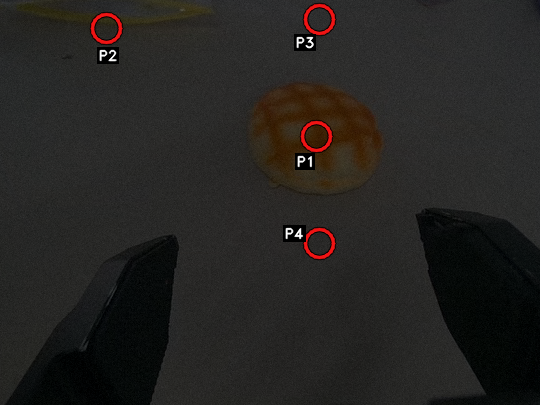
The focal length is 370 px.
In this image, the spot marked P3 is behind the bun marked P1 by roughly 0.134 m.
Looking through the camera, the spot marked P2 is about 0.285 m away.
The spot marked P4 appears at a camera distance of 0.193 m.
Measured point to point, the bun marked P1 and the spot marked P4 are 0.062 m apart.
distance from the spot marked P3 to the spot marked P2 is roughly 0.190 m
